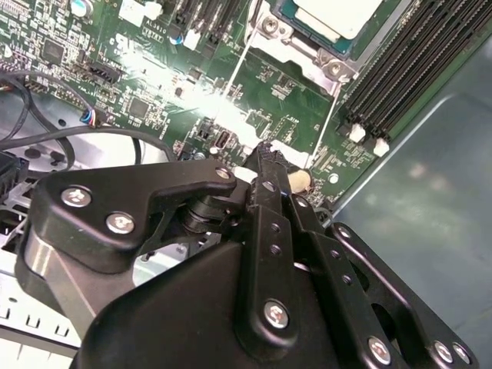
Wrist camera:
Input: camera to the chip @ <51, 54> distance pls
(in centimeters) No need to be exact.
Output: 19
